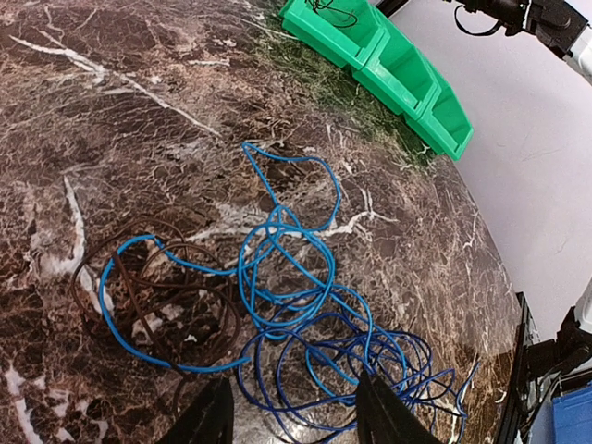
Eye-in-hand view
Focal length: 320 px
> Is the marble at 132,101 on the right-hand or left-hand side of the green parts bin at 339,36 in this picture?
left
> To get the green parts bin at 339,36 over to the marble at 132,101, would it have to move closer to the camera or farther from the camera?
closer
